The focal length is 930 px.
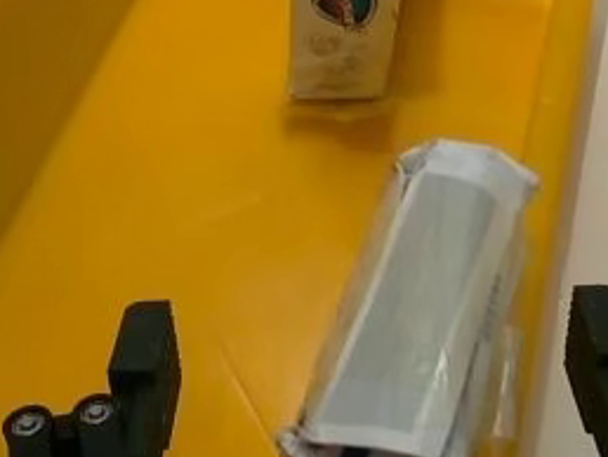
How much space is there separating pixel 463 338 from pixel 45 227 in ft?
0.602

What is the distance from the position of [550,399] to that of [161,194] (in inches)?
5.37

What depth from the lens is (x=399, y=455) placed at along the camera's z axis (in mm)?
144

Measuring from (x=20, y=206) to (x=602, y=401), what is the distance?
0.207 m

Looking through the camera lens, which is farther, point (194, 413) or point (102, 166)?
point (102, 166)

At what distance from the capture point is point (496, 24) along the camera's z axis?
1.075ft

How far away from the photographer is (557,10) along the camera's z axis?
0.247 m

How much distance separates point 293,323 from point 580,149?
0.112m

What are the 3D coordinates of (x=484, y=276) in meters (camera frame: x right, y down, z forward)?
(0.031, 0.008, 0.160)

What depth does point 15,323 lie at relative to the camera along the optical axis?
284 millimetres

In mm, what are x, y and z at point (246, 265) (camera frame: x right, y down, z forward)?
(-18, 11, 288)

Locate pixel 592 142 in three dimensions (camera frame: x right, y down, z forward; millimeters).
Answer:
(96, -29, 304)

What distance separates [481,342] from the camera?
15.6 centimetres

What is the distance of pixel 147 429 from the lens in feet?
0.500

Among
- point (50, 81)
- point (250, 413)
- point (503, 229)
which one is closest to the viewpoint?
point (503, 229)

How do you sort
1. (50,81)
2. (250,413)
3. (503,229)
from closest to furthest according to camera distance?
(503,229) < (250,413) < (50,81)

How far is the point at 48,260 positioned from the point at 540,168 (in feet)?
0.514

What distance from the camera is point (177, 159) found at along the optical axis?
30.9 centimetres

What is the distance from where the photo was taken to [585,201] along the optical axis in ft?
0.960

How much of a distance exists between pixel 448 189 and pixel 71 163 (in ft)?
0.578

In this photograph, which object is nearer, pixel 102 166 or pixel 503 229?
pixel 503 229

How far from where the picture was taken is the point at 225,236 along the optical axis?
293 millimetres

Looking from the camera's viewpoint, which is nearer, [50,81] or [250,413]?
[250,413]
